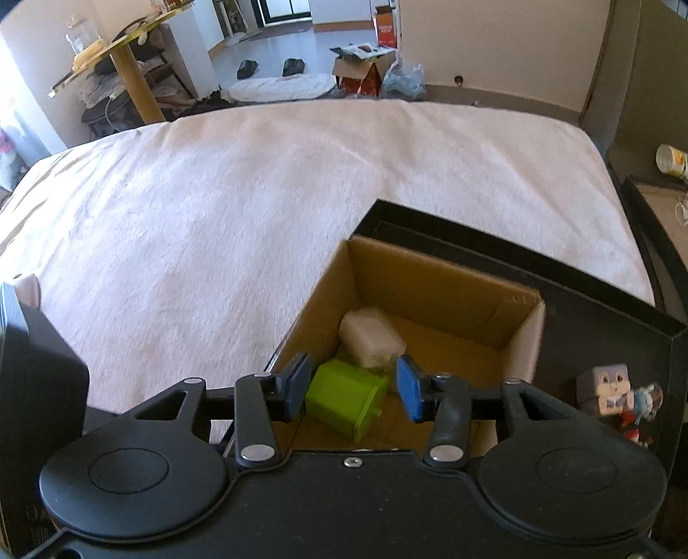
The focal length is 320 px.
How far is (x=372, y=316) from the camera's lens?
26.3cm

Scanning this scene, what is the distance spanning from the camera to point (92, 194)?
508 mm

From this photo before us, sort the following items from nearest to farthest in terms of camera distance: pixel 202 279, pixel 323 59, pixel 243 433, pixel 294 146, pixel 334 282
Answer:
pixel 243 433 < pixel 334 282 < pixel 202 279 < pixel 294 146 < pixel 323 59

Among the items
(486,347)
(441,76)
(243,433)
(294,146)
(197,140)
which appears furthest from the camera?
(441,76)

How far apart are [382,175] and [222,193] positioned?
0.23m

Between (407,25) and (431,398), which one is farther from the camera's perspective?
(407,25)

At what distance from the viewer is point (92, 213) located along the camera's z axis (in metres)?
0.47

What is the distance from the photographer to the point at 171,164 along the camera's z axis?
19.63 inches

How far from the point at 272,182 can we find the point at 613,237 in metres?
0.47

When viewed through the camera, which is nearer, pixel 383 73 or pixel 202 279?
pixel 202 279

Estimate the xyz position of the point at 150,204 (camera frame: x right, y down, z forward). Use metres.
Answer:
(-0.339, -0.132, 0.448)

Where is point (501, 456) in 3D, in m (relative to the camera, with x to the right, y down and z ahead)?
(0.029, 0.034, 0.052)

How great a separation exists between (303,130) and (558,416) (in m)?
0.52

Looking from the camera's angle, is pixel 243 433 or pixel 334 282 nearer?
pixel 243 433

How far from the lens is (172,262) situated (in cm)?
36.9

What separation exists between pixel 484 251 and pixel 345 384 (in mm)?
203

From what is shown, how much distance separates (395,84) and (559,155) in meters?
0.99

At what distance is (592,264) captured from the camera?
0.972 feet

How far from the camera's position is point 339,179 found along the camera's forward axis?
413 mm

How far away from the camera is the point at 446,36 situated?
1019 mm

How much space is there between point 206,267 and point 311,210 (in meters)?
0.15

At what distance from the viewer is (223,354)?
297 mm

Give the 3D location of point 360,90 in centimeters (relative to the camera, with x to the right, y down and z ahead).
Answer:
(3.9, -88.1, 127.3)
